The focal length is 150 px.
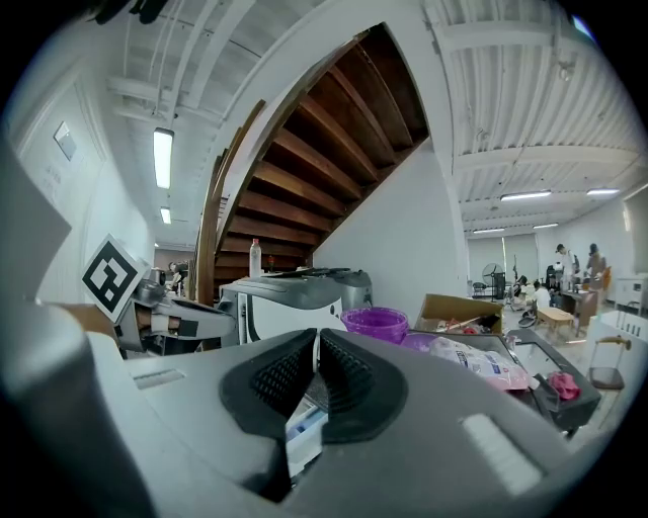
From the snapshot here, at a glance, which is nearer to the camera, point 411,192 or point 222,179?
point 222,179

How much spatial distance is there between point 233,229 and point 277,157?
0.72m

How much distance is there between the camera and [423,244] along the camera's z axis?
4.298 ft

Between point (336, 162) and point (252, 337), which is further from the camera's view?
point (336, 162)

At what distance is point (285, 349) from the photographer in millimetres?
73

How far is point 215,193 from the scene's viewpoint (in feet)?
4.14

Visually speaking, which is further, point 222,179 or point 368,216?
point 368,216

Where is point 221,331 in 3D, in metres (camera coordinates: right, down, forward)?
(-0.129, 0.100, 0.163)

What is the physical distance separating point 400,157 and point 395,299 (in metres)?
1.51

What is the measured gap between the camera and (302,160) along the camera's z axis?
1019 millimetres

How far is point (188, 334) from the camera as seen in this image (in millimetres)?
130

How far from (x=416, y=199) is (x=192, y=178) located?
10.220 feet

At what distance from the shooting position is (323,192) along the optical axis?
147.5cm

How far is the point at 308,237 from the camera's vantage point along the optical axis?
1.93 meters

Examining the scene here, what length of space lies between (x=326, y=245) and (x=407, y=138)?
152.7cm

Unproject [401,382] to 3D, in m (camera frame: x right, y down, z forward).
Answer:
(0.029, 0.047, 0.042)

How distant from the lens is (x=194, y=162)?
1.55m

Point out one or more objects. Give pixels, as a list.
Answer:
- drawer [303,426]
